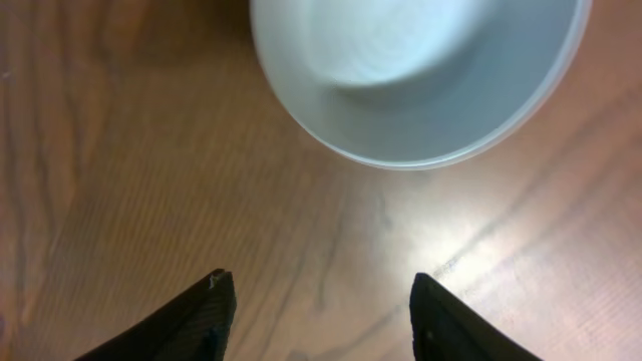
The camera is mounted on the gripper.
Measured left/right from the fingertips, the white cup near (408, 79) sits 47 mm to the right.
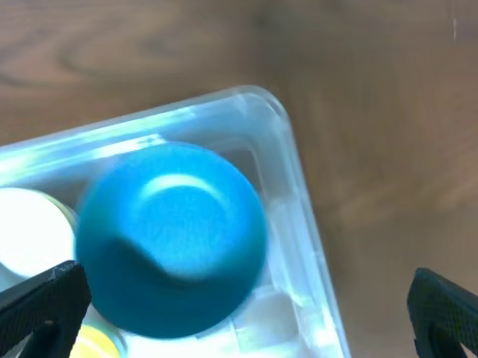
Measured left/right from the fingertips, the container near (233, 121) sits 11 mm to the left.
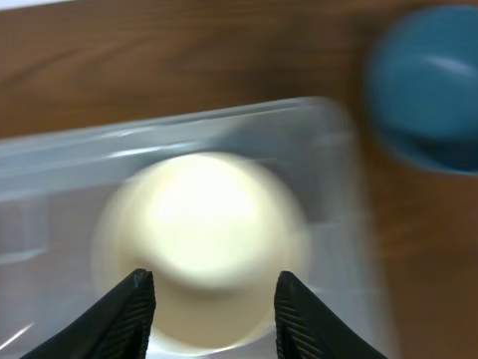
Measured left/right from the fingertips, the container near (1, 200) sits 238 mm to the left.
